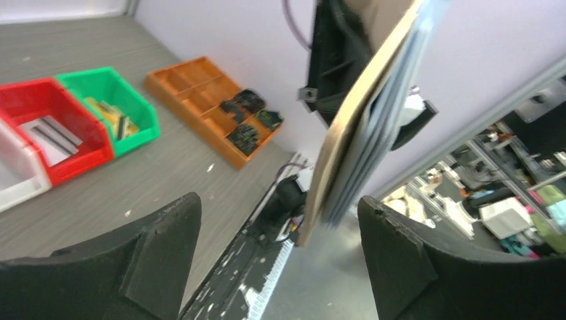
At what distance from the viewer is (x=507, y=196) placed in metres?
1.250

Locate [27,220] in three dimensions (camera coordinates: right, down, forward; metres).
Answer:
(-0.400, 0.092, 0.447)

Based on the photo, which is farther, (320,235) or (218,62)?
(218,62)

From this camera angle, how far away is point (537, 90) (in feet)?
2.199

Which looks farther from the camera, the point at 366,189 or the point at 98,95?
the point at 366,189

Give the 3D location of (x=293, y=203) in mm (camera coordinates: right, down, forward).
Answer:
(23, 92, 644)

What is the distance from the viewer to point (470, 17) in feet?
2.177

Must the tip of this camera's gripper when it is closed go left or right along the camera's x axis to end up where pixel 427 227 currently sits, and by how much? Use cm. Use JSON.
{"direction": "right", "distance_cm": 5.0}

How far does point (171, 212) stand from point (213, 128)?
2.399 ft

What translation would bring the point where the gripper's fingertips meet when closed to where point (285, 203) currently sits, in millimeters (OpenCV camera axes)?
(8, 77, 509)

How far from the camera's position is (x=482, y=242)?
393.0 centimetres

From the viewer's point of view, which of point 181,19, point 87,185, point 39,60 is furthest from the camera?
point 181,19

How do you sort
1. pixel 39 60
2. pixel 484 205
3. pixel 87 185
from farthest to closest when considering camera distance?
pixel 484 205 > pixel 39 60 > pixel 87 185

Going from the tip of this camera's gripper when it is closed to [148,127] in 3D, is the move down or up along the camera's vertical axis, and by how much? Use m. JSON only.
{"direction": "up", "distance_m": 0.096}

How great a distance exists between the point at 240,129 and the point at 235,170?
11.3 centimetres

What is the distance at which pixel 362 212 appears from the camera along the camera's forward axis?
138mm

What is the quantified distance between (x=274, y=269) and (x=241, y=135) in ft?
1.144

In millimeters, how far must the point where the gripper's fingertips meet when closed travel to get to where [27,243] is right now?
484

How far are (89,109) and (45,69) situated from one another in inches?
8.32

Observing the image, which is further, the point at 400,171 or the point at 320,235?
the point at 400,171

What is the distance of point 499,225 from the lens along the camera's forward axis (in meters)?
4.091

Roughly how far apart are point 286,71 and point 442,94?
0.442 meters

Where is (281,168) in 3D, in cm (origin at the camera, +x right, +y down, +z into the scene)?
(-0.3, 2.0, 90.1)

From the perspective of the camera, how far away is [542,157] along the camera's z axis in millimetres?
783

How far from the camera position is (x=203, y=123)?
2.467 feet

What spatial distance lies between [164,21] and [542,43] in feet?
3.397

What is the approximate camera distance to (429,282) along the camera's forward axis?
0.075 meters
